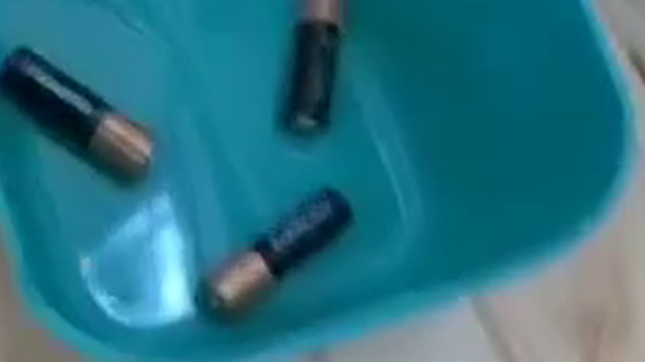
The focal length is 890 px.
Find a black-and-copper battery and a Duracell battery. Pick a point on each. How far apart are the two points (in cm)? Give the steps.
Black-and-copper battery: at (319, 220), depth ≈ 25.0 cm
Duracell battery: at (45, 89), depth ≈ 24.7 cm
Offset in the image plane ≈ 8.5 cm
Depth offset = 25.0 − 24.7 = 0.3 cm
Distance = √(offset in the image plane² + depth offset²) = √(8.5² + 0.3²) = 8.5 cm
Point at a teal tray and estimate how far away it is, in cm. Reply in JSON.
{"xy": [473, 152], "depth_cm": 25.1}
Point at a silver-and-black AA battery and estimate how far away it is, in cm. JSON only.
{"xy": [308, 111], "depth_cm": 26.3}
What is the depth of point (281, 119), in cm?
27.0
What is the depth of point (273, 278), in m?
0.246
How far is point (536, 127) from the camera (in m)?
0.227
